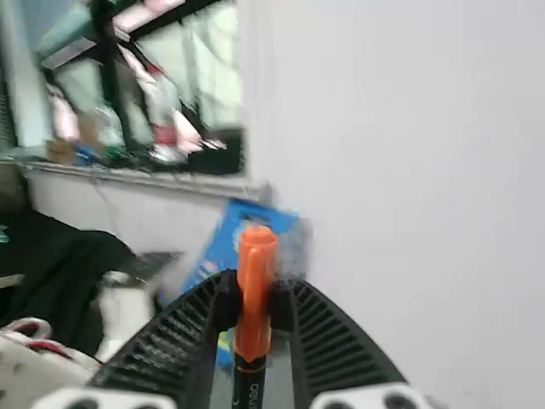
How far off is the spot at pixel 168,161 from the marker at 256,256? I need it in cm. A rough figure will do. Best guess: 94 cm.
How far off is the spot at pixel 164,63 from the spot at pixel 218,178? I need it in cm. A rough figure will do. Best guess: 46 cm.
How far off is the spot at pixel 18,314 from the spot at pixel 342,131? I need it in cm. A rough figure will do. Best guess: 95 cm.
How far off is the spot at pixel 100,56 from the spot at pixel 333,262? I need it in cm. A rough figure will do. Best guess: 122 cm.
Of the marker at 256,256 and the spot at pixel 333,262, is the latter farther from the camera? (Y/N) Y
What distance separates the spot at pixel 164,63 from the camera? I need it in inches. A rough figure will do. About 42 in from the camera.
